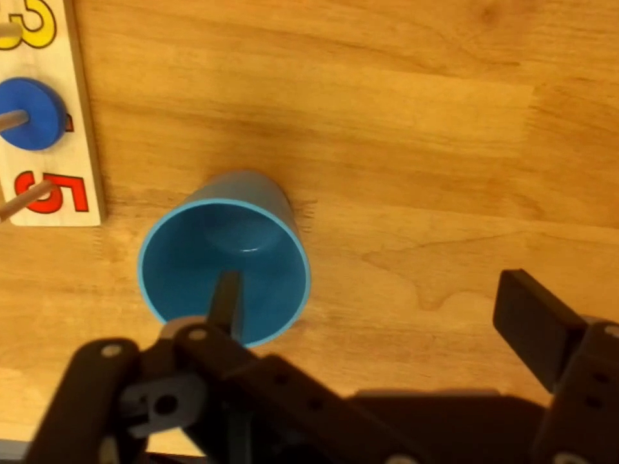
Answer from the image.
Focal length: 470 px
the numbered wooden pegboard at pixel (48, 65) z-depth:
24.3 centimeters.
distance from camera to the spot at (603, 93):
26.5 centimeters.
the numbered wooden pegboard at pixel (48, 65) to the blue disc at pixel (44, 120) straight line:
2.9 centimeters.
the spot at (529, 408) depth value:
9.4 centimeters.
